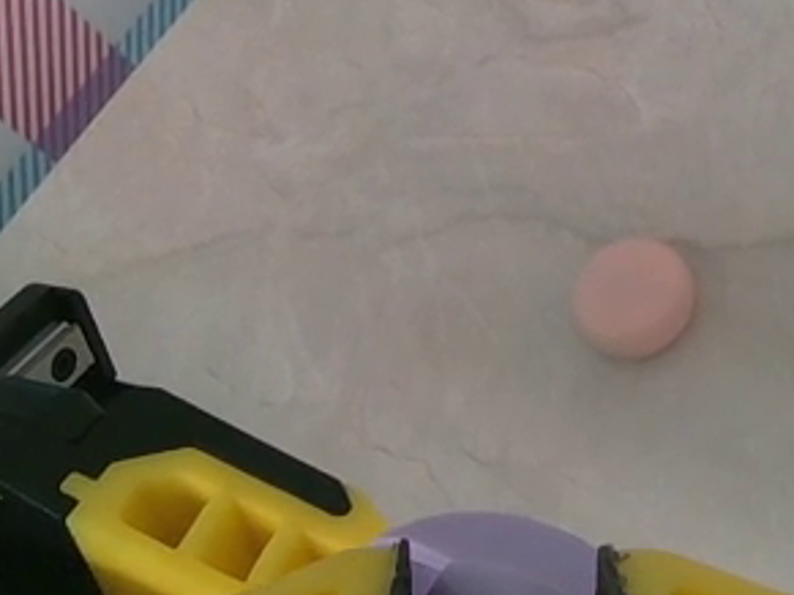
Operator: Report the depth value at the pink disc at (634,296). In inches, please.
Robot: 16.4
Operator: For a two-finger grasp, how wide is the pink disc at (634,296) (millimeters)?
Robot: 50
